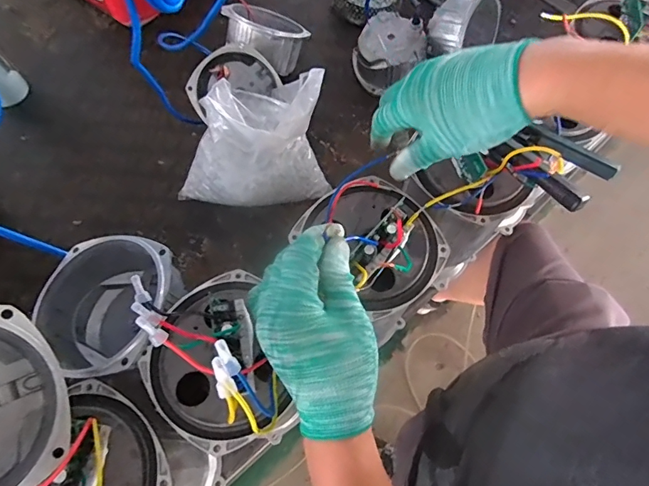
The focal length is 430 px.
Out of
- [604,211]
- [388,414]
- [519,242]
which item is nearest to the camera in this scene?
[519,242]

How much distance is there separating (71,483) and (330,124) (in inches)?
23.81

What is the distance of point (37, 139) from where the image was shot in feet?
2.466

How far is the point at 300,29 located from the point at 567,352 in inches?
26.99

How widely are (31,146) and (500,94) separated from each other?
770 millimetres

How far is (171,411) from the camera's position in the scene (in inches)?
13.85

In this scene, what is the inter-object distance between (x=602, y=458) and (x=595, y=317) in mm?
411

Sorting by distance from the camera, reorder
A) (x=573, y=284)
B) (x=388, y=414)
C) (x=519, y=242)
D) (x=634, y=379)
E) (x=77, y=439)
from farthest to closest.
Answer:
(x=388, y=414), (x=519, y=242), (x=573, y=284), (x=77, y=439), (x=634, y=379)

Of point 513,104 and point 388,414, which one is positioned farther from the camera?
point 388,414

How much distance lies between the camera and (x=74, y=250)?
435 millimetres

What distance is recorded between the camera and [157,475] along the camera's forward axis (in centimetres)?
33.3

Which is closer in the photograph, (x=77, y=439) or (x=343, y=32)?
(x=77, y=439)

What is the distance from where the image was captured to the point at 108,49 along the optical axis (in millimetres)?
807

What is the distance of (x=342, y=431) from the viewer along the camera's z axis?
0.953ft

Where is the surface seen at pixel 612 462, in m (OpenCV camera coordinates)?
(0.154, 0.117, 0.224)

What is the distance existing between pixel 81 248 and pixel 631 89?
1.593ft

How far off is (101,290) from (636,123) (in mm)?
503

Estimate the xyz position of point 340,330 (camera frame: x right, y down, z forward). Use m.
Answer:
(0.011, 0.060, 0.293)

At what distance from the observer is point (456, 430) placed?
15.03 inches

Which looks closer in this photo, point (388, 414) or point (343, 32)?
point (343, 32)

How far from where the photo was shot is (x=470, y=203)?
0.422 m

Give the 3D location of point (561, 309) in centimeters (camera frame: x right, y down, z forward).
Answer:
(33.8, 9.5, 59.8)

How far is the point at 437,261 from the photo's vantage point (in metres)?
0.404
